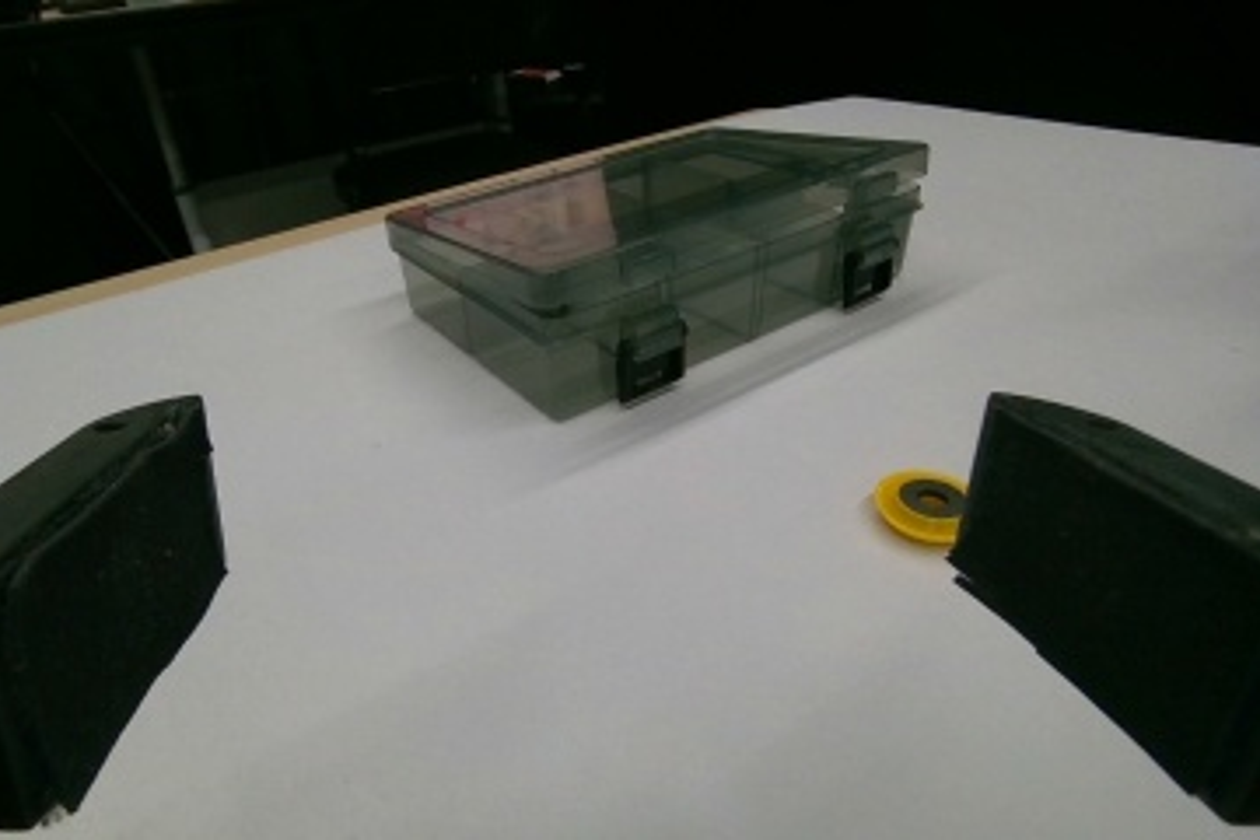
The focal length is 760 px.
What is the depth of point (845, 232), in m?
0.307
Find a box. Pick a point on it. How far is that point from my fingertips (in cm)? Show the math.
Where the fingertips would meet: at (602, 433), depth: about 11.2 cm
Box: at (614, 267), depth: about 25.0 cm
Ahead = object depth - fingertip depth = 25.0 - 11.2 = 13.8 cm
Right of the fingertips: about 1.6 cm
Down from the fingertips: about -5.2 cm
Straight-line distance = sqrt(ahead^2 + right^2 + down^2) = sqrt(13.8^2 + 1.6^2 + (-5.2)^2) = 14.8 cm
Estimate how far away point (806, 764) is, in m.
0.157
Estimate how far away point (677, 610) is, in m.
0.195
